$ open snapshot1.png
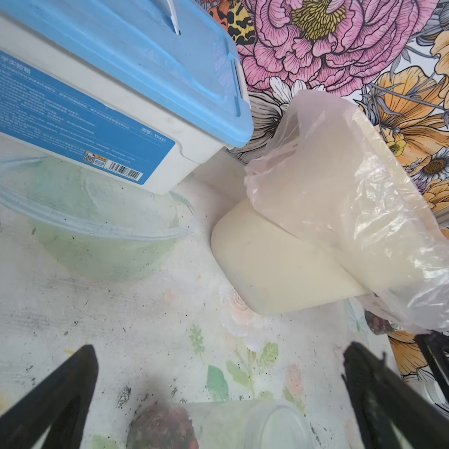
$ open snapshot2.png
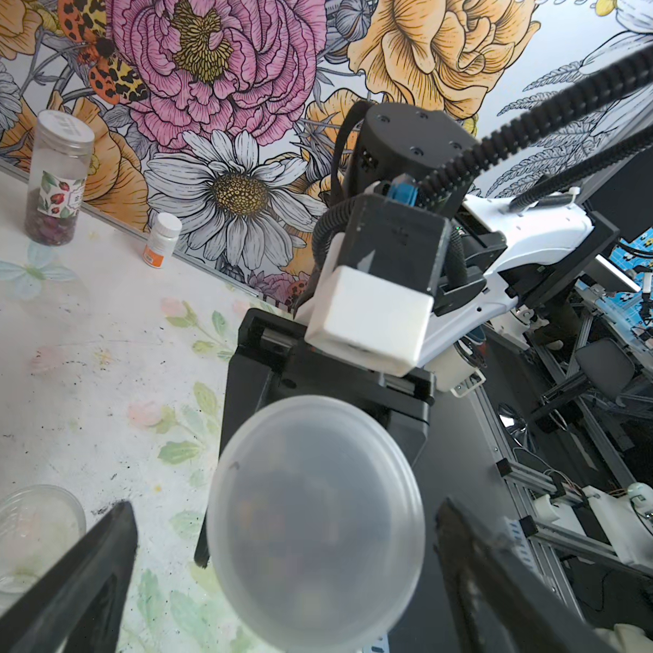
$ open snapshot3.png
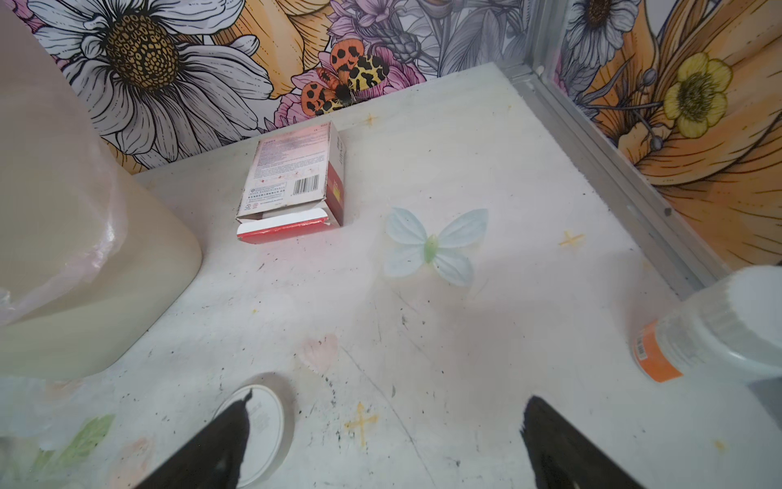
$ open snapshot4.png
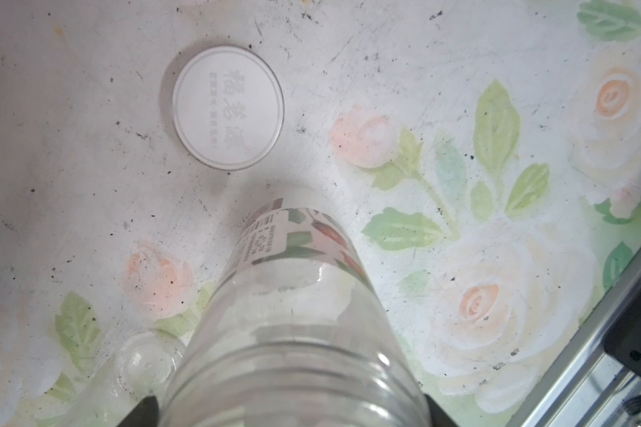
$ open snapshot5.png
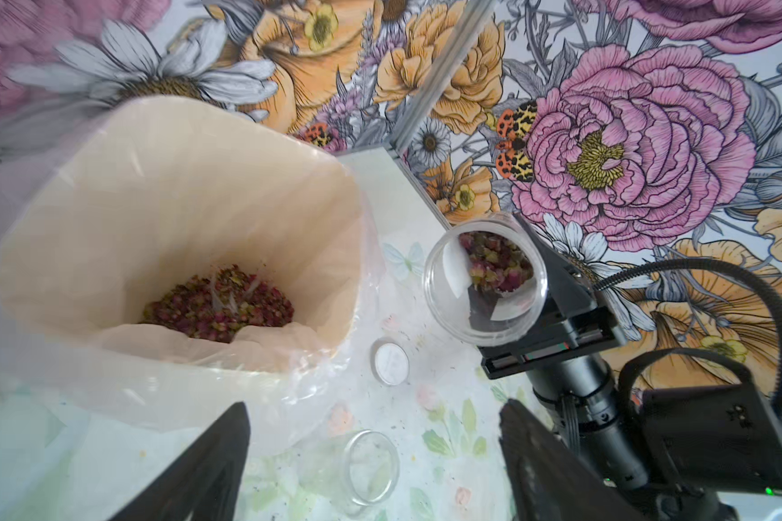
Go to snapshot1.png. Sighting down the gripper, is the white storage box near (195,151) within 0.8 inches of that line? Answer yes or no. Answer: No.
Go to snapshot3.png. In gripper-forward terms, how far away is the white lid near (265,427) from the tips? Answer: Depth-wise, along the approach, the white lid near (265,427) lies in front of the fingers by 2.7 inches.
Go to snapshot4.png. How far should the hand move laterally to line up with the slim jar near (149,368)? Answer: Measured sideways from the fingers, the position of the slim jar near (149,368) is 3.8 inches left.
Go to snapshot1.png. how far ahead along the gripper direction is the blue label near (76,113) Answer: Looking down the gripper's axis, the fingertips are behind the blue label near (76,113) by 8.4 inches.
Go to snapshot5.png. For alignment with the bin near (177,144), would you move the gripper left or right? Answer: Aligning the TCP with the bin near (177,144) requires a shift to the left.
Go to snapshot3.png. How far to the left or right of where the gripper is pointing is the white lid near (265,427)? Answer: The lateral move that lines the hand up with the white lid near (265,427) is 3.6 inches left.
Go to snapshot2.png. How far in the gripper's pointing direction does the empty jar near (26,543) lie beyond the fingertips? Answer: Along the tool axis, the empty jar near (26,543) sits beyond the tool tip by 2.4 inches.
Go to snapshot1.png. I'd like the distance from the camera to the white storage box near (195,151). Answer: In camera coordinates, the white storage box near (195,151) has a depth of 12.4 inches.
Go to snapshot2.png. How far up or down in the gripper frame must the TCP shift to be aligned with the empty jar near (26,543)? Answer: In the tool frame, the up-or-down offset from the tool line to the empty jar near (26,543) is 4.0 inches down.
